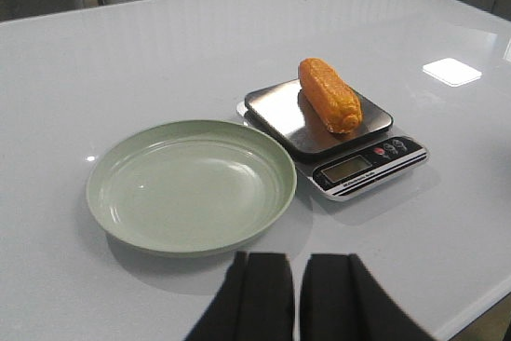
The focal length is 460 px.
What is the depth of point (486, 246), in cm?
43.9
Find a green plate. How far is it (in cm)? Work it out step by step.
Pixel: (191, 185)
Edges: (86, 188), (295, 188)
Size in the image = 295 - 86 = 209 px
Real size ≈ 19.1 cm
Depth = focal length * real size / size in the image = 460 * 19.1 / 209 = 42.0 cm
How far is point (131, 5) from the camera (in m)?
0.852
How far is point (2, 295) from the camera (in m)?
0.365
